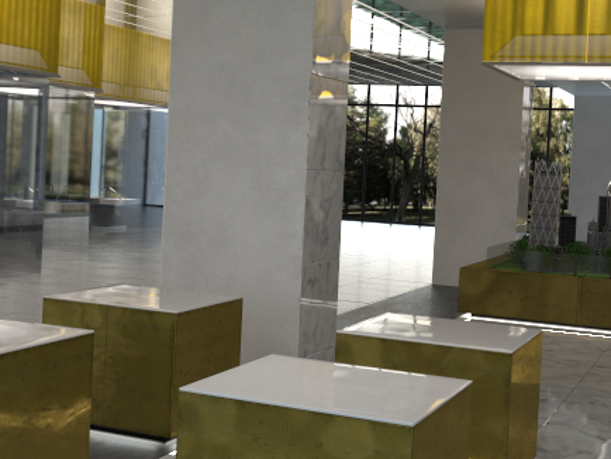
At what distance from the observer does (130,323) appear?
10.1 m

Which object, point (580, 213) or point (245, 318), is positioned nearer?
point (245, 318)

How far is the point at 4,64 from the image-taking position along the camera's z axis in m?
21.1

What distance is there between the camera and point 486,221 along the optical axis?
85.8ft

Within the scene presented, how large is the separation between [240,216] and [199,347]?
2.84m

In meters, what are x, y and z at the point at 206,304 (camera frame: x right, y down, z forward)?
(-0.88, 0.66, 10.58)

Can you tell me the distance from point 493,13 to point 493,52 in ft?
2.06

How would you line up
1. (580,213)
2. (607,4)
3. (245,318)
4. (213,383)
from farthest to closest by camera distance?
(580,213)
(607,4)
(245,318)
(213,383)

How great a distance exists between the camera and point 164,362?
1003 cm

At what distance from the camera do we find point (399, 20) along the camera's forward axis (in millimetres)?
29429

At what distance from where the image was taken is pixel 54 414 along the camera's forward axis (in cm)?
810

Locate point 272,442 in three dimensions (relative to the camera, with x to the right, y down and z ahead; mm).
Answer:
(-197, 1135, 6572)

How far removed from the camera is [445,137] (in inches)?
1037

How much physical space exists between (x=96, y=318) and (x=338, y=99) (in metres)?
4.68

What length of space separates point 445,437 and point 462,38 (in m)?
19.9

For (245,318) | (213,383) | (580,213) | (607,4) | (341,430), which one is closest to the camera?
(341,430)

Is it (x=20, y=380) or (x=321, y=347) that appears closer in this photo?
(x=20, y=380)

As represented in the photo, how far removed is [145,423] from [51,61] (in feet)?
45.7

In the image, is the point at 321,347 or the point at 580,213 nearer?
the point at 321,347

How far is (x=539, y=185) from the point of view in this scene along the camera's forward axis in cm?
2262

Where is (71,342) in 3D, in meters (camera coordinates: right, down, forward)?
(-1.62, 0.80, 8.27)

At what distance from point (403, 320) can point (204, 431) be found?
4075 mm

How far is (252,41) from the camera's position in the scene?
12950mm
